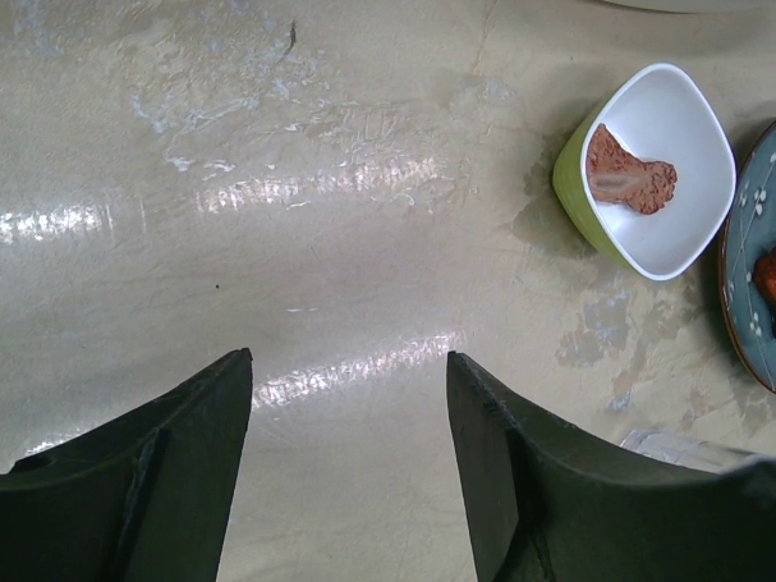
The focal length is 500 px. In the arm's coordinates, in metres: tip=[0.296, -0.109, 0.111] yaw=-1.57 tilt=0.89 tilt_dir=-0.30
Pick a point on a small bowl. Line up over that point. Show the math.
Small bowl: pixel (661, 115)
Spot straight below the gripper: (286, 328)
Error right in the picture ≈ 0.211 m
Error up in the picture ≈ 0.119 m
Picture right, in the arm's axes = (cos(yaw), sin(yaw)) = (cos(-1.57), sin(-1.57)) = (0.001, -1.000)
Picture up, in the arm's axes = (-sin(yaw), cos(yaw)) = (1.000, 0.001)
Move = error right × picture right + error up × picture up = 0.211 × (0.001, -1.000) + 0.119 × (1.000, 0.001) = (0.119, -0.211) m
New position = tip + move = (0.296, -0.109) + (0.119, -0.211) = (0.415, -0.320) m
Length of the move = √(0.119² + (-0.211)²) = 0.242 m
Already lined up (within 0.02 m)? 0.242 ≥ 0.02, so no
